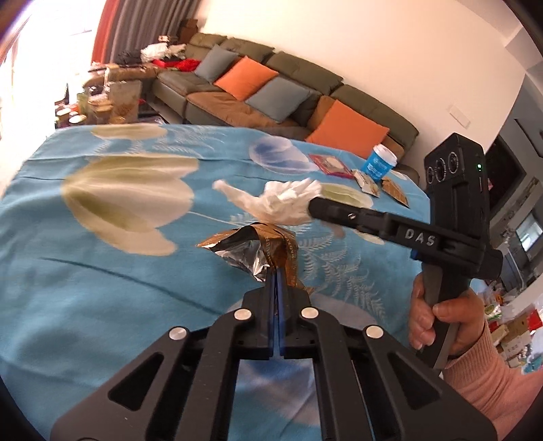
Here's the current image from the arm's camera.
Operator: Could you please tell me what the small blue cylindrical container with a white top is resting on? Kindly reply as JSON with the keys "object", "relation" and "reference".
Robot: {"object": "blue cylindrical container", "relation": "on", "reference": "blue table"}
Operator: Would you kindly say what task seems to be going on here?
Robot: Picking up crumpled scraps
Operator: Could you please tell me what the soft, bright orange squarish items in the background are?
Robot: Cushions
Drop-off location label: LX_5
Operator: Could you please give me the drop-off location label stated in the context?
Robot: LX_5
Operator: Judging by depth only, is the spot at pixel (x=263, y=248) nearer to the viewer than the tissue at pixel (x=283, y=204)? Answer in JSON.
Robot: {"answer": true}
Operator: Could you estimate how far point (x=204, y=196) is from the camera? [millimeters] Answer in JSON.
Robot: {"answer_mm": 203}
